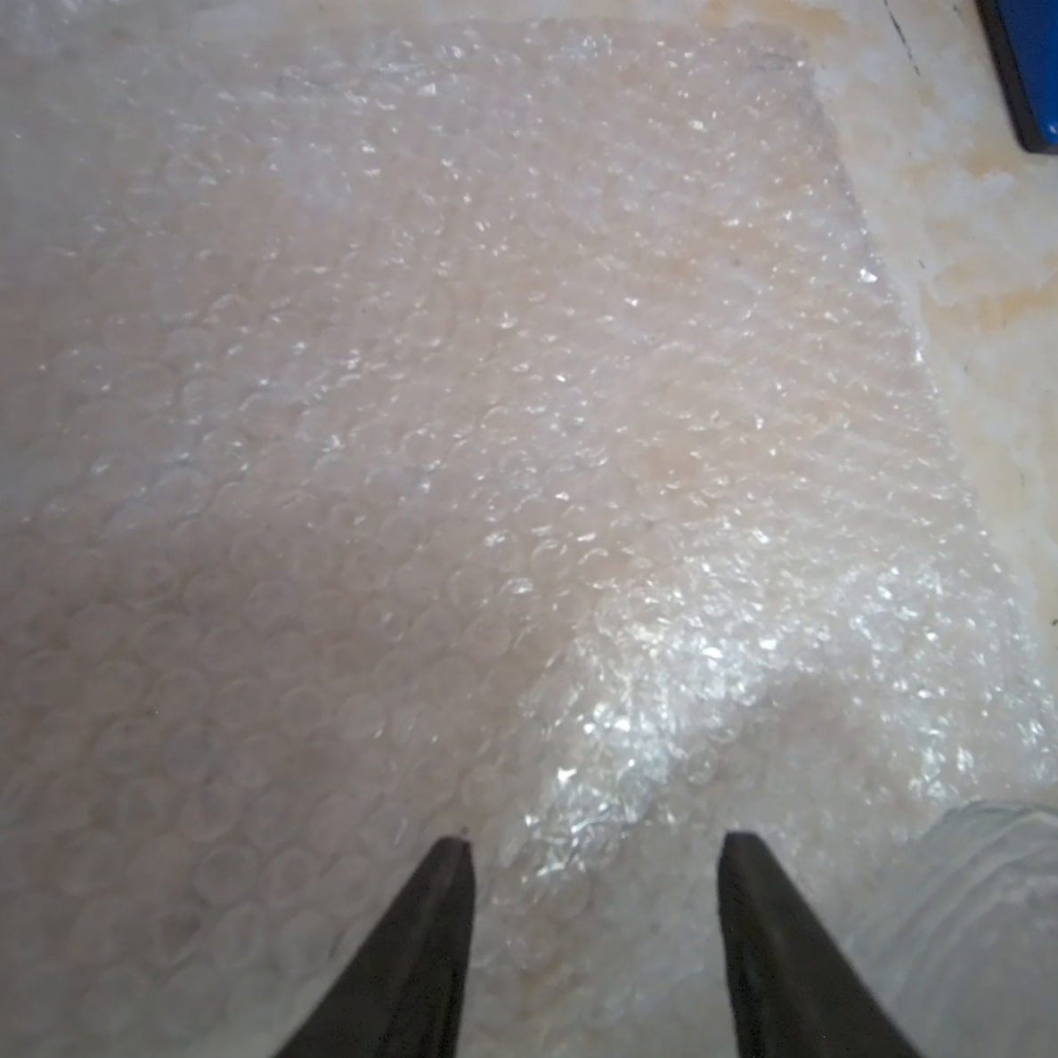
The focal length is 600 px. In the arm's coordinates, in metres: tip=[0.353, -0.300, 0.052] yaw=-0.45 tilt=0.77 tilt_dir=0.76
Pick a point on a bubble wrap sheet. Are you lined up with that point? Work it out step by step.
Bubble wrap sheet: pixel (349, 469)
Spot straight below the gripper: (536, 818)
Error right in the image ≈ -0.043 m
Error up in the image ≈ 0.069 m
Image right, in the arm's axes = (cos(yaw), sin(yaw)) = (cos(-0.45), sin(-0.45)) = (0.900, -0.435)
Image up, in the arm's axes = (-sin(yaw), cos(yaw)) = (0.435, 0.900)
Move = error right × image right + error up × image up = -0.043 × (0.900, -0.435) + 0.069 × (0.435, 0.900) = (-0.009, 0.081) m
Goal = tip + move = (0.353, -0.300) + (-0.009, 0.081) = (0.344, -0.219) m
Length of the move = √((-0.009)² + 0.081²) = 0.081 m
Lined up (within 0.02 m)? 0.081 ≥ 0.02, so no
